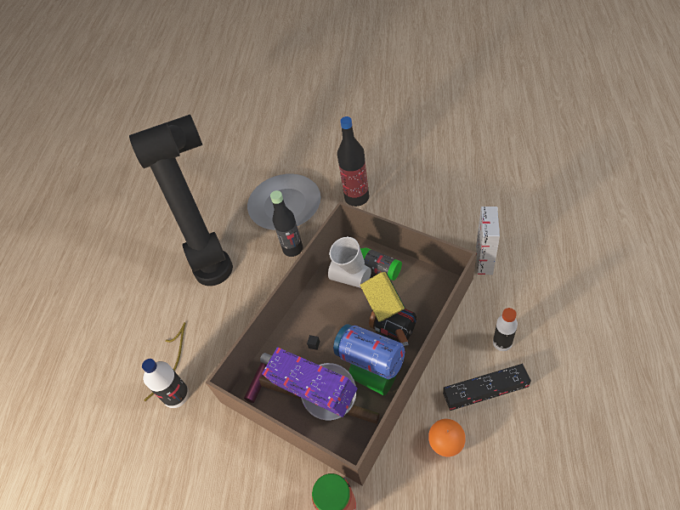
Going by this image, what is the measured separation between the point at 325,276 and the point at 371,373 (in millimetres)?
354

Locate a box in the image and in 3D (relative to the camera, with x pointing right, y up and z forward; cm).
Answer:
(310,382), at (-6.3, -27.3, 121.2)

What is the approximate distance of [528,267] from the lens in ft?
4.92

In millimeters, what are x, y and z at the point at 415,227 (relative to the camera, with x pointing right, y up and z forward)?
(217, 80, 1625)

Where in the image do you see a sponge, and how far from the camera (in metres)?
[382,297], 1.338 metres

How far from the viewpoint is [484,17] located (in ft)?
7.17

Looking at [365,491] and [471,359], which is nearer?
[365,491]

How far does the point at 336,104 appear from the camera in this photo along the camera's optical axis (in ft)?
6.51

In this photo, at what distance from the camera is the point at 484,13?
86.71 inches

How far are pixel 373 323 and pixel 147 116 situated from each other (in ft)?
4.09

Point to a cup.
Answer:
[347, 253]

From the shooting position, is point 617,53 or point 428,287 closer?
point 428,287

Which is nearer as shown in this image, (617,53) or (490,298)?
(490,298)

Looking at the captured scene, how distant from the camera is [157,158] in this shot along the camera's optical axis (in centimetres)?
134.6

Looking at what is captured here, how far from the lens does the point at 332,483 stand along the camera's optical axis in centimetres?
112.6

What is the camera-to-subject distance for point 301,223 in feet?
5.44

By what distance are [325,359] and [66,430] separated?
0.66 meters

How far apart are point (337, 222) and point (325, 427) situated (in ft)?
1.83

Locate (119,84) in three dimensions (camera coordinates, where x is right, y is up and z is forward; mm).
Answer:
(-865, 668, 2213)

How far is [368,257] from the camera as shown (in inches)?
59.52
